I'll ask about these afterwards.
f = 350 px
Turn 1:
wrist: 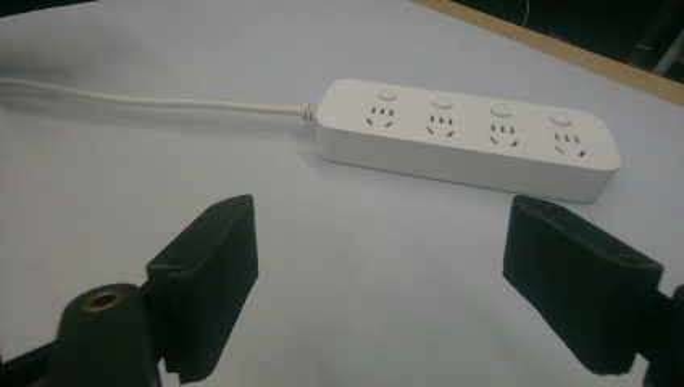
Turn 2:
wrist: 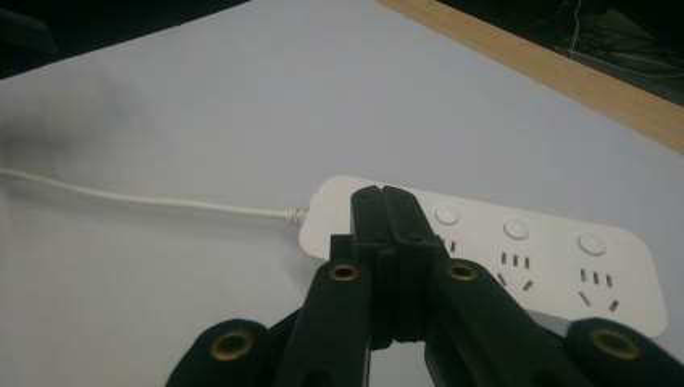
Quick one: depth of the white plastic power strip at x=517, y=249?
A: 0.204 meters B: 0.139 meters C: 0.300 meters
A

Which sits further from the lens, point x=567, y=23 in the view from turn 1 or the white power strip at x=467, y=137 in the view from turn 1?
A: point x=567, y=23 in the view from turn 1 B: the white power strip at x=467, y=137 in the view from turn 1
A

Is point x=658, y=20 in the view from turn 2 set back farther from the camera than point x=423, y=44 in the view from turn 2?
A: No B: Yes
B

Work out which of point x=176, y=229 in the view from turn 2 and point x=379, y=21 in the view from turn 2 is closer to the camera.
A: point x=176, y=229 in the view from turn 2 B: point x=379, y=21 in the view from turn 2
A

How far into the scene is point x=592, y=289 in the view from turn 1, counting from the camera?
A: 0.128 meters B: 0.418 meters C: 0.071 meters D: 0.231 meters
C

